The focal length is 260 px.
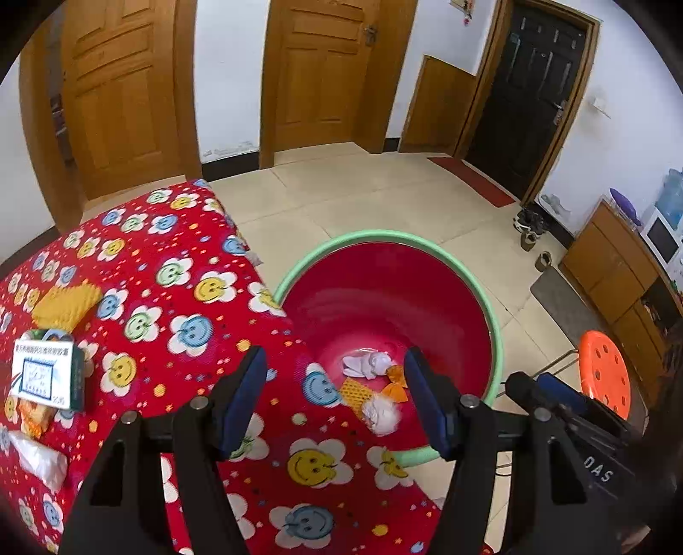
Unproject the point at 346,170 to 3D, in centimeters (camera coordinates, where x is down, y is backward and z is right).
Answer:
(-71.6, -156.8, 5.4)

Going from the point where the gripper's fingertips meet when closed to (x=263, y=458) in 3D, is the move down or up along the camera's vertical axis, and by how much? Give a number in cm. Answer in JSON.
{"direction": "down", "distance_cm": 7.2}

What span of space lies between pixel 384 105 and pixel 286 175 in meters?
0.899

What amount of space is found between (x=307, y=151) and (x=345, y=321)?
1.616 metres

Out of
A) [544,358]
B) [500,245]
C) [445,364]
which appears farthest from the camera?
[500,245]

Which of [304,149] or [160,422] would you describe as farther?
[304,149]

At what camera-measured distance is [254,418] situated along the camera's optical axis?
14.5 centimetres

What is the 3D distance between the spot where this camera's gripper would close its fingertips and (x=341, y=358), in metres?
0.325

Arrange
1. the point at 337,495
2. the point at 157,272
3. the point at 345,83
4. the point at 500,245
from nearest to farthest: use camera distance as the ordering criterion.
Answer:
the point at 337,495 < the point at 157,272 < the point at 500,245 < the point at 345,83

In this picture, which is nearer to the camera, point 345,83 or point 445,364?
point 445,364

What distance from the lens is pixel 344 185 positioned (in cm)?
142.4

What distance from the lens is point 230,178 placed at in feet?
4.382

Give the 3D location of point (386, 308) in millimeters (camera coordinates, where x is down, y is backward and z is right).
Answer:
(38, -388, 73)

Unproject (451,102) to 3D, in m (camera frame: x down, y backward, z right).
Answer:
(-1.553, -1.715, 0.978)

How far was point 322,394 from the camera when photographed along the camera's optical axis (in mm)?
164

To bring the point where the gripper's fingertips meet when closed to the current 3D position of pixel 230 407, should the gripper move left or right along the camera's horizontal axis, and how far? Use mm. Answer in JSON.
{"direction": "left", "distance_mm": 34}

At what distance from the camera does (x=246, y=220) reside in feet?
3.675

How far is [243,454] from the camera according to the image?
128 mm

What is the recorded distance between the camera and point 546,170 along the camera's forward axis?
56.63 inches

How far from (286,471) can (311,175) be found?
1535mm

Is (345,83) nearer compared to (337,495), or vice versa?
(337,495)

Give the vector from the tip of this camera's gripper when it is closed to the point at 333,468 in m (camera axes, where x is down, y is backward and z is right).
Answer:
(0.079, -0.001, -0.003)

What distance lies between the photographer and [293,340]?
0.613 ft

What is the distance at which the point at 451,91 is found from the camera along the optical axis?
5.294ft

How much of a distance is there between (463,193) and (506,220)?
0.365 meters

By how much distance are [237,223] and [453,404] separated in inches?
46.27

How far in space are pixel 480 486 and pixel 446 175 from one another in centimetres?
215.4
